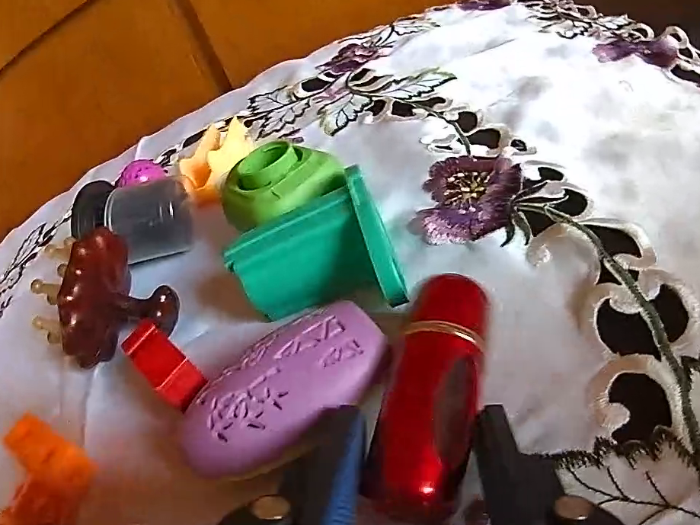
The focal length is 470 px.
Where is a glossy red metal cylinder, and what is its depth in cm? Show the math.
Position in the image: (434, 395)
Edge pixels: (386, 387), (478, 408)
Span in pixels = √((478 - 386)² + (408 - 387)²) = 94 px
Real span ≈ 2.4 cm
Distance from the camera = focal length × real span / span in pixels = 470 × 2.4 / 94 = 12.0 cm
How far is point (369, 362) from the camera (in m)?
0.13
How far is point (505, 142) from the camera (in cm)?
22.2
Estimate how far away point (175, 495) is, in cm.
13.5
